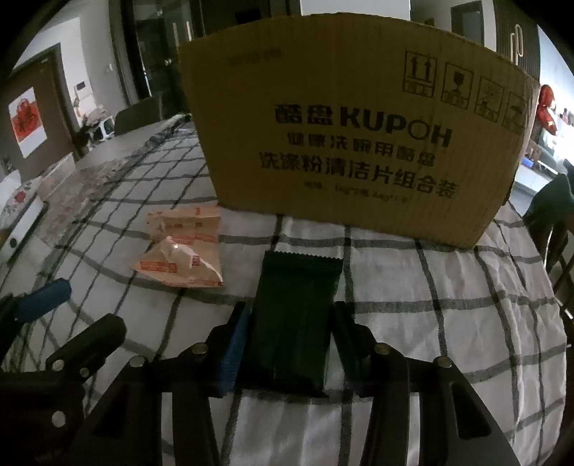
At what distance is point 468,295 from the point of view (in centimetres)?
11.8

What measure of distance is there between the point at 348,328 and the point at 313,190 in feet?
0.32

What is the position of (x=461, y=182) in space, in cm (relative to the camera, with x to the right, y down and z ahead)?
(10.8, -4.0, 10.4)

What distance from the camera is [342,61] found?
7.9 centimetres

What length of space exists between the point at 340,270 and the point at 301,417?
0.09 meters

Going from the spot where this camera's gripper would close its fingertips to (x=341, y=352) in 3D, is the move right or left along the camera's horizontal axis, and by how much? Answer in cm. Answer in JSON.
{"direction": "right", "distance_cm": 2.3}

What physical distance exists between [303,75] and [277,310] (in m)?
0.13

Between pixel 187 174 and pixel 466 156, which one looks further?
pixel 187 174

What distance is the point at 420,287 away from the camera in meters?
0.13

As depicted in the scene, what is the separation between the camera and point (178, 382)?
57 millimetres

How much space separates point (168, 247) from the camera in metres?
0.13

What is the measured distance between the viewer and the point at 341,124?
0.11 meters

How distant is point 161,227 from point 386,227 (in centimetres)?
17.2

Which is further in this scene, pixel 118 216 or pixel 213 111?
pixel 118 216

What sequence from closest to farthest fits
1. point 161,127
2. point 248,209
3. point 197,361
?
point 197,361
point 248,209
point 161,127

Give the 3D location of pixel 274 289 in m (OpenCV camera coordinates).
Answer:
(-0.009, 0.025, 0.129)

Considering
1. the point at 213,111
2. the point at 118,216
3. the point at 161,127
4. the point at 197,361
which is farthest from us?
the point at 161,127

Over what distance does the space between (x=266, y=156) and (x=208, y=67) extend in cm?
7.5

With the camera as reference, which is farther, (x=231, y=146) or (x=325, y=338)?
(x=231, y=146)

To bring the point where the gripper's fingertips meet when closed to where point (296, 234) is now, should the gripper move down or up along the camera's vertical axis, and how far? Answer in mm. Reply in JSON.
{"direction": "up", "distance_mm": 46}

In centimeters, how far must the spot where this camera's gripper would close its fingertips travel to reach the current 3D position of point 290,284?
1.4

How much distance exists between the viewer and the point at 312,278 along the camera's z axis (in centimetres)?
13.2

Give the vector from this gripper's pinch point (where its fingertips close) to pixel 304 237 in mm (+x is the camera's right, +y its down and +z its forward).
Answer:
(9, -43, 38)

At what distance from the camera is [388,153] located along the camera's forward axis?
0.11 metres

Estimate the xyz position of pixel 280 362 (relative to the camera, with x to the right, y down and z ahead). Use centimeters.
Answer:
(-0.5, 5.7, 9.9)

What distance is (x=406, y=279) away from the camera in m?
0.14
